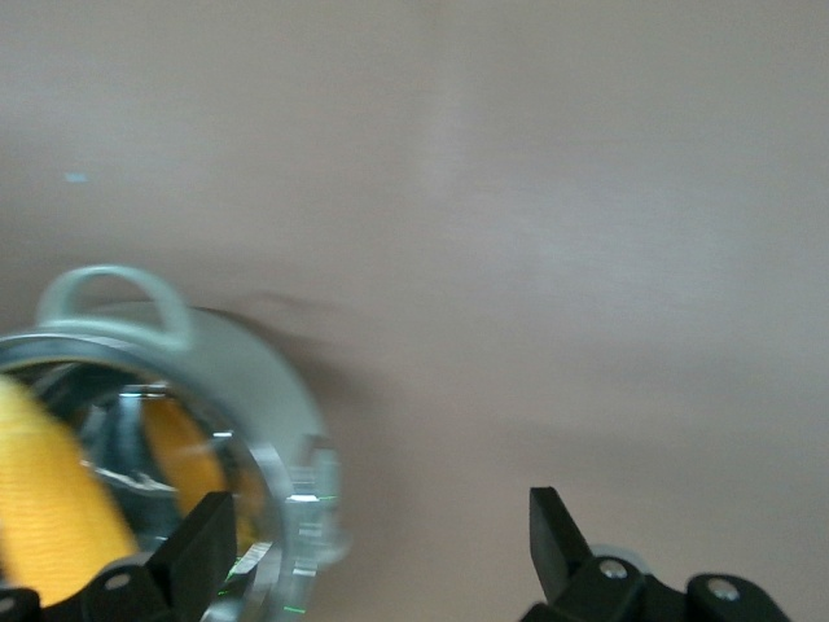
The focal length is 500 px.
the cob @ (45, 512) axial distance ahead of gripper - 8 cm
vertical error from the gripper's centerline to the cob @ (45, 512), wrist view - 5 cm down
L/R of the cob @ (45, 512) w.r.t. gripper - Left
